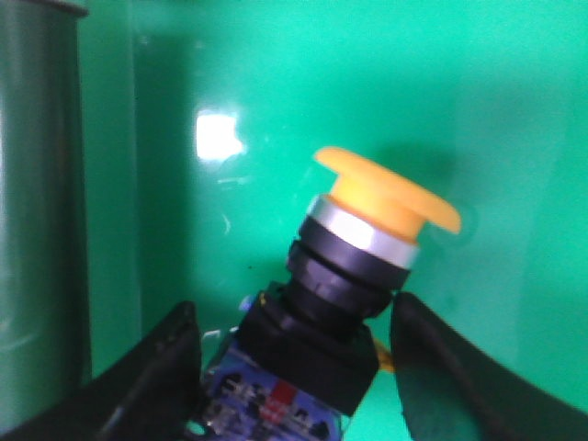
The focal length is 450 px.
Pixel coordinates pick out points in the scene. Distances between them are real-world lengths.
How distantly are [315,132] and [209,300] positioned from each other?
0.065 metres

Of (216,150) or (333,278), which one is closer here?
(333,278)

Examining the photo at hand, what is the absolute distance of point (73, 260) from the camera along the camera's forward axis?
105mm

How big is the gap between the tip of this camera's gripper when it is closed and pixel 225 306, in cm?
4.1

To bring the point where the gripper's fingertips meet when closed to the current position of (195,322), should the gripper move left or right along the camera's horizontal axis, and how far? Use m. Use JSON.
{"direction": "left", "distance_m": 0.026}

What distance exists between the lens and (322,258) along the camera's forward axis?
0.345 feet

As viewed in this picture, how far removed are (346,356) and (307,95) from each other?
3.16 inches

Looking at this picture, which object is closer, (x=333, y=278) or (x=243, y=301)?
(x=333, y=278)

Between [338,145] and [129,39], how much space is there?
0.230 ft

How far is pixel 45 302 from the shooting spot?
101 mm

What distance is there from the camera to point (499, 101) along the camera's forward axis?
14.2 centimetres

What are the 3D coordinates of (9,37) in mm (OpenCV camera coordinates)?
(-56, -34, 88)

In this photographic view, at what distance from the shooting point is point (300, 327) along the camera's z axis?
0.333 feet

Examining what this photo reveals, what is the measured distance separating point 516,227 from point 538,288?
0.022 m

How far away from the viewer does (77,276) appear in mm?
108

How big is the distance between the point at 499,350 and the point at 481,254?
0.034 metres

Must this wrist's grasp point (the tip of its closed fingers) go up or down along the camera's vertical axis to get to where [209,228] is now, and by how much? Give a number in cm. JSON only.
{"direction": "up", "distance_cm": 2.6}

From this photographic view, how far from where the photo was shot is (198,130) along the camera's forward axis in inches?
5.53

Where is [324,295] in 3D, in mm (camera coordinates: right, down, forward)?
(6, 19, 103)

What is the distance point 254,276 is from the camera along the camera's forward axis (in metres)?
0.149

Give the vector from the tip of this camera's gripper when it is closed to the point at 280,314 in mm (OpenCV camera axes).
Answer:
(-5, -8, -14)

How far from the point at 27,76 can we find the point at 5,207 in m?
0.027

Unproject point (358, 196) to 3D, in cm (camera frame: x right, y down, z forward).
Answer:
(1.4, -0.3, 10.3)

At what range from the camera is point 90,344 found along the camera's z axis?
0.118 m
